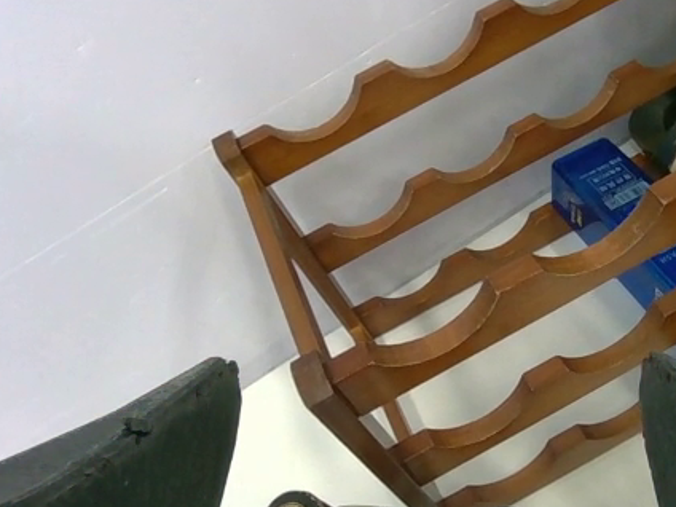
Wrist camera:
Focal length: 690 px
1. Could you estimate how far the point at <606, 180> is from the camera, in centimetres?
Approximately 55.8 centimetres.
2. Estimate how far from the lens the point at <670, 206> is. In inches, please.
Approximately 12.6 inches.
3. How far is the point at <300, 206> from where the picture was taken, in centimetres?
Approximately 59.9 centimetres.
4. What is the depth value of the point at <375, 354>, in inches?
Approximately 13.9 inches.
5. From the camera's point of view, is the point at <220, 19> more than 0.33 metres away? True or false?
True.
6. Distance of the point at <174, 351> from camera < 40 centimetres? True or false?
False.
